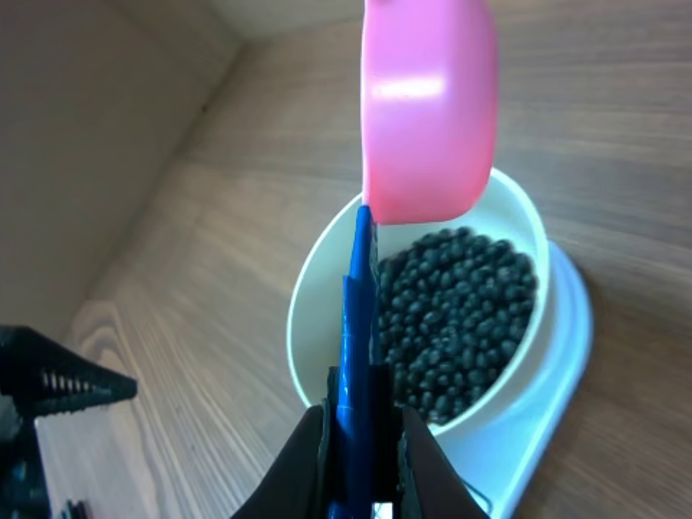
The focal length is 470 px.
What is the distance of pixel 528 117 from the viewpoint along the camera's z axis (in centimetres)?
37.9

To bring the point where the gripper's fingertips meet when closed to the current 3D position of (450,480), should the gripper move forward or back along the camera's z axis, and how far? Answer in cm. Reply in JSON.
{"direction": "back", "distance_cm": 3.1}

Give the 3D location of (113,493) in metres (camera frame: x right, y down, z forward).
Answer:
(-0.269, 0.272, 0.550)

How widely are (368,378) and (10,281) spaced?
3.045 feet

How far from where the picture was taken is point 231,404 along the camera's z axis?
1.561 ft

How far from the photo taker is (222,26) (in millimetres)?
899

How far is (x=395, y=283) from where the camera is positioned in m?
0.316

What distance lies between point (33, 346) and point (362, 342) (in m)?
0.272

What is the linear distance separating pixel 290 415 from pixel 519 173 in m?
0.281

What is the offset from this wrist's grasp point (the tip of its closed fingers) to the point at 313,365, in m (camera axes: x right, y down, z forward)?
(-0.023, 0.030, 0.192)

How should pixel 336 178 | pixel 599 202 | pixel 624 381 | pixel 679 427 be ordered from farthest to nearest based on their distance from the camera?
pixel 336 178, pixel 599 202, pixel 624 381, pixel 679 427

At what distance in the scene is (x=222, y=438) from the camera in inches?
18.18

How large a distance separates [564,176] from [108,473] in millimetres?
603

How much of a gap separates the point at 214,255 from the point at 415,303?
1.305 ft

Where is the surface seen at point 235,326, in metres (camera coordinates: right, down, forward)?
(-0.122, 0.075, 0.528)

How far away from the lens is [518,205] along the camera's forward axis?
0.789 ft

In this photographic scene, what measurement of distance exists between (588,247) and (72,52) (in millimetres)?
839

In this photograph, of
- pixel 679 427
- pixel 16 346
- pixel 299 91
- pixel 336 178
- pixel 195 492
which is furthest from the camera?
pixel 299 91

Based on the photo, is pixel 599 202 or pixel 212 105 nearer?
pixel 599 202

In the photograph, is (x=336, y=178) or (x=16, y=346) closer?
(x=16, y=346)

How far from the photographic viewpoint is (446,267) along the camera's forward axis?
310 mm

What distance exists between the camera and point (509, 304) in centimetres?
26.8

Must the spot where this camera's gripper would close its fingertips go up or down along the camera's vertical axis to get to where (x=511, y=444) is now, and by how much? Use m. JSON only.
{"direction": "down", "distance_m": 0.070}

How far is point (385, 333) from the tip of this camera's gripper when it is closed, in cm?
20.6

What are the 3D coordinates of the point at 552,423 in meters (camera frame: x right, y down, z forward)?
(0.116, 0.092, 0.256)

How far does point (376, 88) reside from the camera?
0.115 metres
